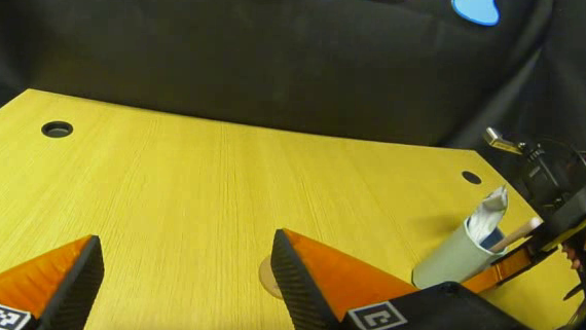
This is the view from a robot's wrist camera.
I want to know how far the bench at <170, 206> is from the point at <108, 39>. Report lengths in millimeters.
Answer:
341 millimeters
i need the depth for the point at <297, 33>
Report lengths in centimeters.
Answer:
54.2 centimeters
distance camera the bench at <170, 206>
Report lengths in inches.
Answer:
16.0 inches
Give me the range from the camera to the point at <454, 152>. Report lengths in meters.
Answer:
0.882 meters
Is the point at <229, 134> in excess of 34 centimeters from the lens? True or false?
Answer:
True
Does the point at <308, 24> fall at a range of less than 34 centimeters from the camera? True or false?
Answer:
False
